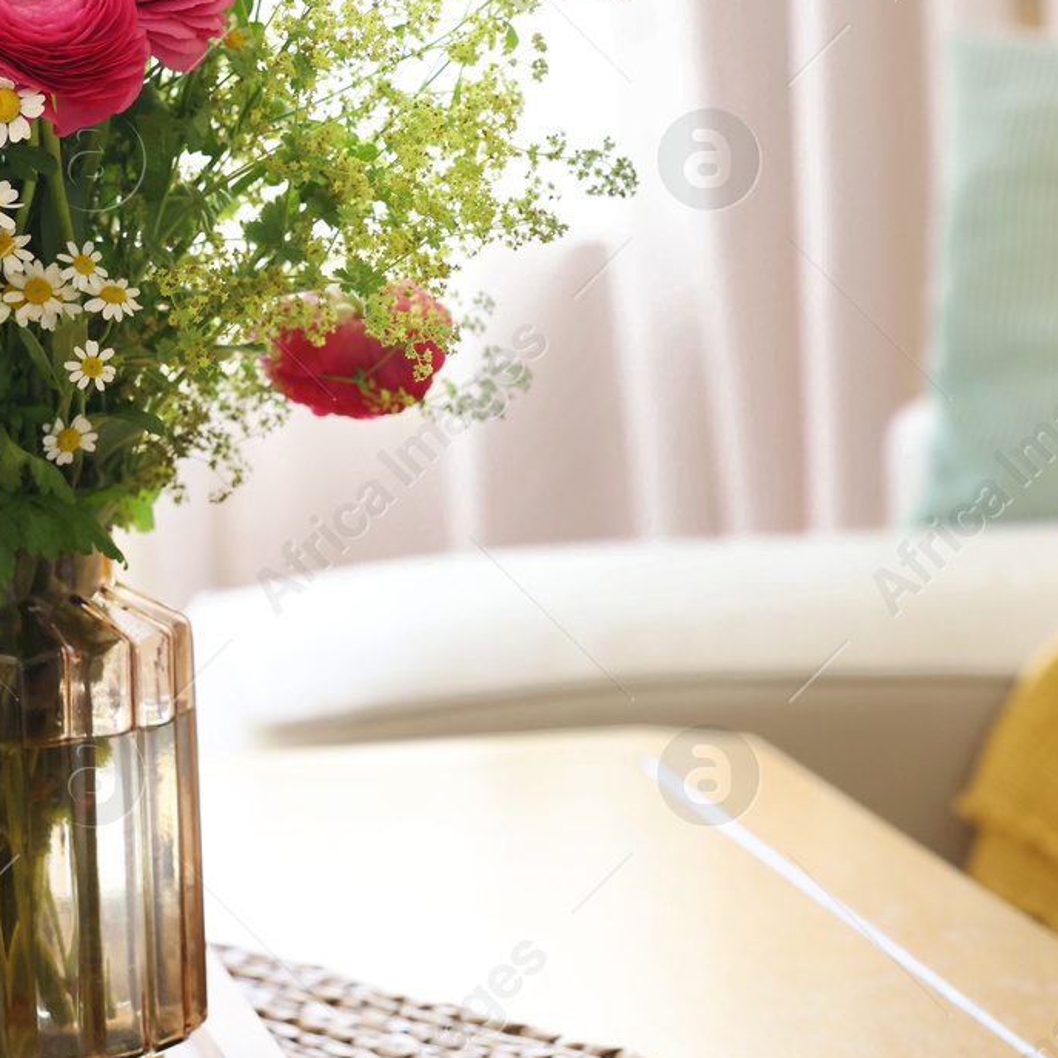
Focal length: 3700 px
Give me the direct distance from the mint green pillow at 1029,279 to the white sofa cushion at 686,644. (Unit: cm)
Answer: 63
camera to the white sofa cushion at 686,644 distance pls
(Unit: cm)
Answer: 216
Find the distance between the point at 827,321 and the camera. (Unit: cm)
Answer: 332
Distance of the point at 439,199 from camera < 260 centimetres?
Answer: Yes.
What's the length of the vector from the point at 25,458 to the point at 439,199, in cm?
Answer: 16
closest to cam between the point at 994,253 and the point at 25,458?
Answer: point at 25,458
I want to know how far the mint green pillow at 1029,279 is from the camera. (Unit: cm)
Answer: 267
